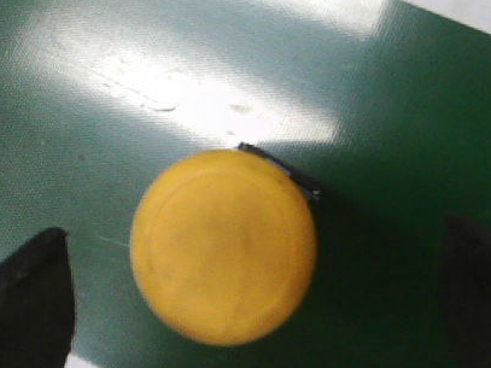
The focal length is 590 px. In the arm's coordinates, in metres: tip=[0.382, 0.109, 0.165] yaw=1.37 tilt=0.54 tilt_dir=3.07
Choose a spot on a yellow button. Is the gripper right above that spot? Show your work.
Yellow button: at (223, 238)
Where the gripper would land: (266, 268)
Gap right in the picture ~ -0.008 m
Gap up in the picture ~ 0.005 m
Picture right, in the arm's axes = (cos(yaw), sin(yaw)) = (cos(1.37), sin(1.37)) = (0.199, 0.980)
Picture up, in the arm's axes = (-sin(yaw), cos(yaw)) = (-0.980, 0.199)
Move = gap right * picture right + gap up * picture up = -0.008 * (0.199, 0.980) + 0.005 * (-0.980, 0.199) = (-0.006, -0.007) m
Target = tip + move = (0.382, 0.109) + (-0.006, -0.007) = (0.376, 0.102) m
Length of the move = sqrt((-0.006)**2 + (-0.007)**2) = 0.009 m
Lined up (within 0.02 m)? 0.009 < 0.02, so yes
